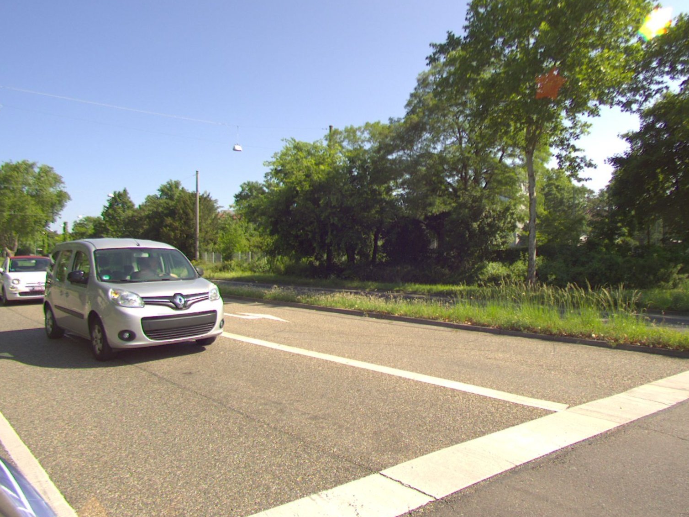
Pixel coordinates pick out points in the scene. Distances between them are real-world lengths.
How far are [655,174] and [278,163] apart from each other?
65.7ft

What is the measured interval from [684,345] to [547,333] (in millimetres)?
2017

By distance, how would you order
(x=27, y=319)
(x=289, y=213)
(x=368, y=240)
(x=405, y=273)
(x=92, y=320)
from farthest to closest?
(x=289, y=213)
(x=368, y=240)
(x=405, y=273)
(x=27, y=319)
(x=92, y=320)

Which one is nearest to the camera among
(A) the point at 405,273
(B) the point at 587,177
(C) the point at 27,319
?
(C) the point at 27,319

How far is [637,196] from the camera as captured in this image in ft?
76.5

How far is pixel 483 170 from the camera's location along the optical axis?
86.1ft

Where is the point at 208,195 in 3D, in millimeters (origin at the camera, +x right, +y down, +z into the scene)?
(-16826, -7628, 57730)

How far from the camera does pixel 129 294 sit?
6823mm

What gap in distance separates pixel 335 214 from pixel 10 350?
20.3 m

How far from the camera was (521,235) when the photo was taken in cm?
2732

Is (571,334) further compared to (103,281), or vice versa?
(103,281)

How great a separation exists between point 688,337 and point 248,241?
2278 inches

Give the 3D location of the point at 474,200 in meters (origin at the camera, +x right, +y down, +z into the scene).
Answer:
(6.69, -2.90, 22.96)

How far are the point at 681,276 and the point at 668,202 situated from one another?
515cm

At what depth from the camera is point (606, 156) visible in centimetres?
2595

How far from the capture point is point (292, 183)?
87.0 feet

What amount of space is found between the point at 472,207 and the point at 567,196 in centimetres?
4896

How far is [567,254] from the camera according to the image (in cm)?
2432

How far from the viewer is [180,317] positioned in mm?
7301

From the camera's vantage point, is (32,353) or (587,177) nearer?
(32,353)

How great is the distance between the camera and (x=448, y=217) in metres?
26.2

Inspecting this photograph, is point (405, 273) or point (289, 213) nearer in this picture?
point (405, 273)

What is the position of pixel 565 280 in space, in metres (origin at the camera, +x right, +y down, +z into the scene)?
(10.21, 1.00, 20.39)
